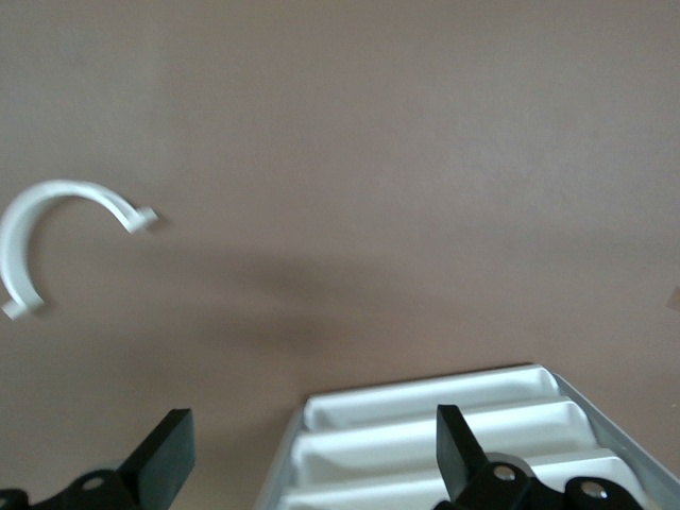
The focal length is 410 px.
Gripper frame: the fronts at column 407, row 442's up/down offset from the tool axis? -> It's 4.8 inches down.
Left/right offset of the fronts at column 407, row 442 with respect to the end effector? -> That's 2.7 inches right.
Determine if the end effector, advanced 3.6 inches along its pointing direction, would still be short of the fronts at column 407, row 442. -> Yep
